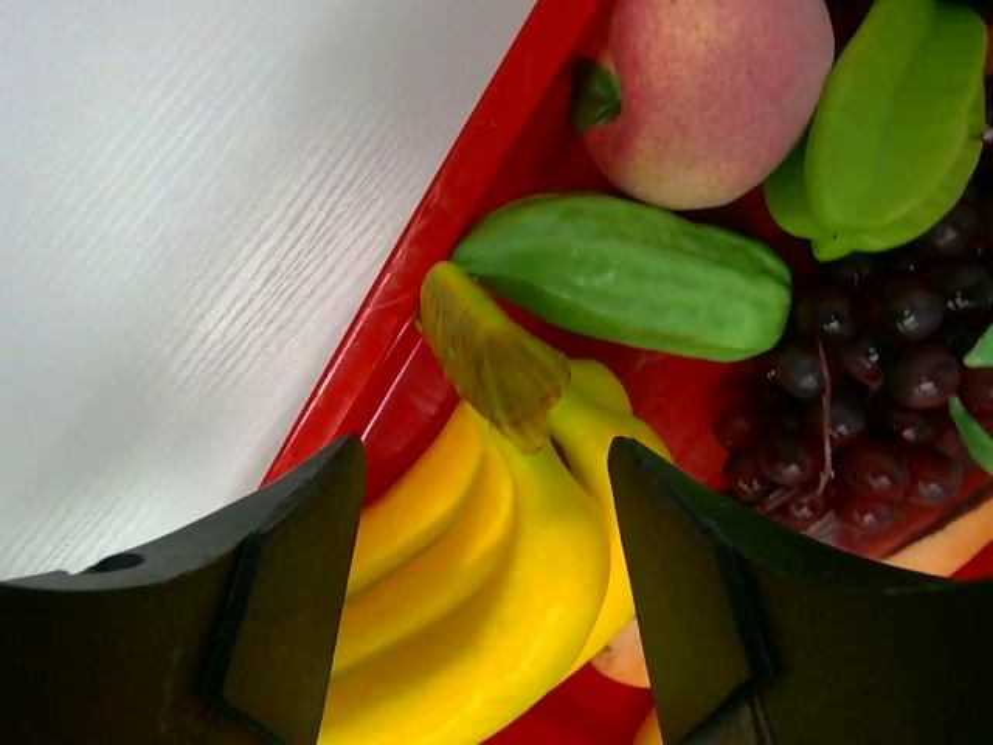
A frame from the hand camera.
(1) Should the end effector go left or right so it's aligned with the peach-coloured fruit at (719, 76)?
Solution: right
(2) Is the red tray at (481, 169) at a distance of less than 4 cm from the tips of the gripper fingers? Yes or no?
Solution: no
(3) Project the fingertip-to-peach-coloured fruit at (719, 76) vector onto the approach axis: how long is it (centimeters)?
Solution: 8.1 cm
